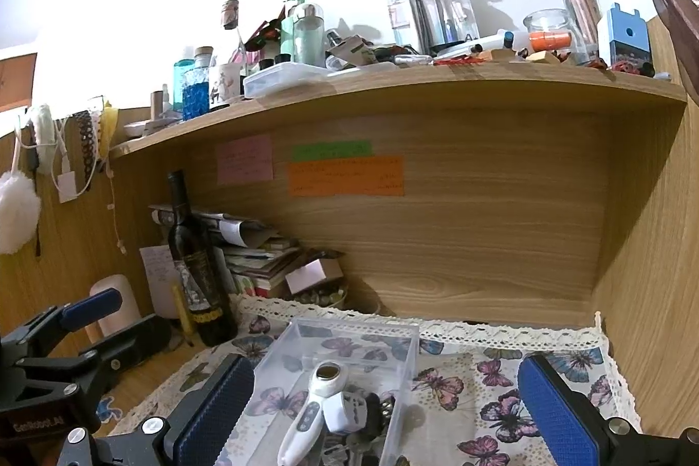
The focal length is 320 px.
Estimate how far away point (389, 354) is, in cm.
40.0
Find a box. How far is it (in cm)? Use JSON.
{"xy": [316, 272], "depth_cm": 46.4}
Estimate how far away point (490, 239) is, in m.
0.44
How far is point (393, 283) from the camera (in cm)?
51.0
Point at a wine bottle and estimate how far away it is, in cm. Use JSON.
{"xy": [188, 237], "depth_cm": 38.8}
